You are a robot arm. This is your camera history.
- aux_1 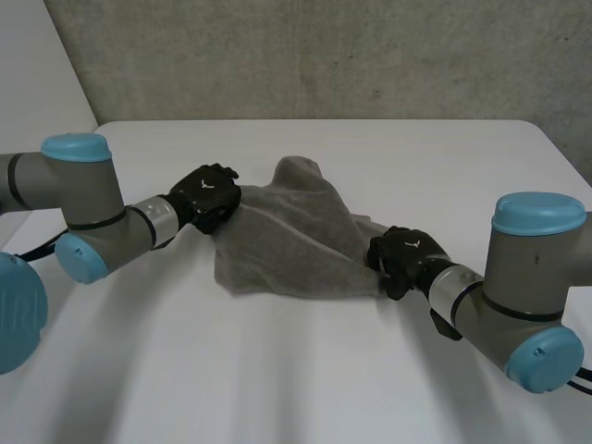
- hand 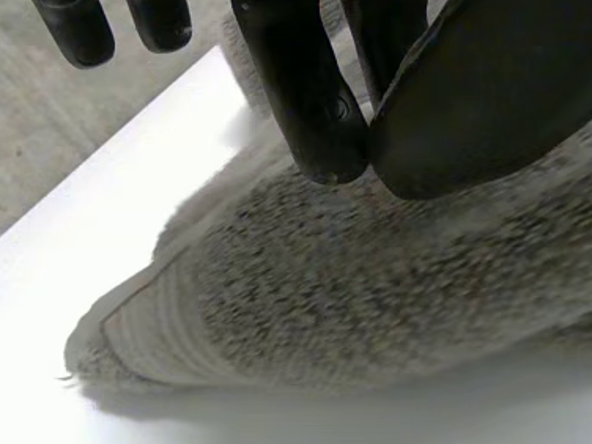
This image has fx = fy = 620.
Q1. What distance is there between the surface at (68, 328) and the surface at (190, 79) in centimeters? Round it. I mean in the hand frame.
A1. 31

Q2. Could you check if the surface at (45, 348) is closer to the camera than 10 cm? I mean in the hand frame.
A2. No.

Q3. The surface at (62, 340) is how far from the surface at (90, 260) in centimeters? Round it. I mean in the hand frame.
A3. 7

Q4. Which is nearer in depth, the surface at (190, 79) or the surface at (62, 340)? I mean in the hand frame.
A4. surface at (62, 340)

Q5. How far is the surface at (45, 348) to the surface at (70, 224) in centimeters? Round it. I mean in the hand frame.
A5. 14

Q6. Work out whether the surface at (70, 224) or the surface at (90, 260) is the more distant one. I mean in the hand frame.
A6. surface at (70, 224)

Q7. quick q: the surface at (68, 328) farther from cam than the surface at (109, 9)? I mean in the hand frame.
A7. No.

